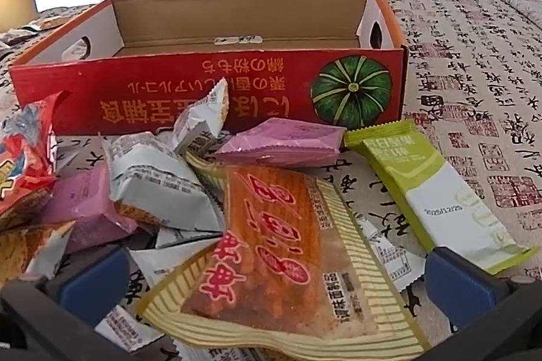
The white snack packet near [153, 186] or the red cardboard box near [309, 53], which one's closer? The white snack packet
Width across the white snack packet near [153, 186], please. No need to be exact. Roughly 4 cm
